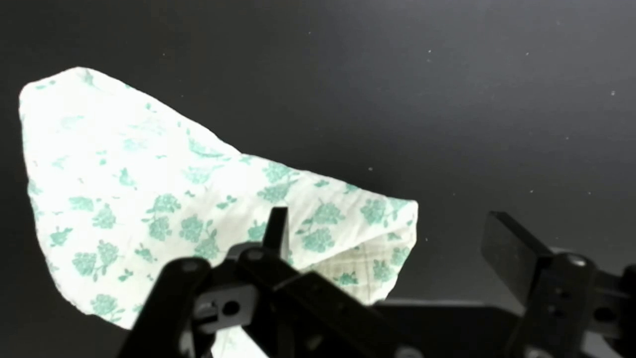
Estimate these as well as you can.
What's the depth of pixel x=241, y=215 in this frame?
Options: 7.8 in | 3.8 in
7.8 in
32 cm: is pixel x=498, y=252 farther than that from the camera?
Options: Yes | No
No
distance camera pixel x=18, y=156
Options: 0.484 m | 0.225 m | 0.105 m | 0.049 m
0.225 m
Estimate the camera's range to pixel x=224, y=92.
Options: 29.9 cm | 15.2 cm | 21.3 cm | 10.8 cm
21.3 cm
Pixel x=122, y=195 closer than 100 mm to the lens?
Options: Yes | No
No
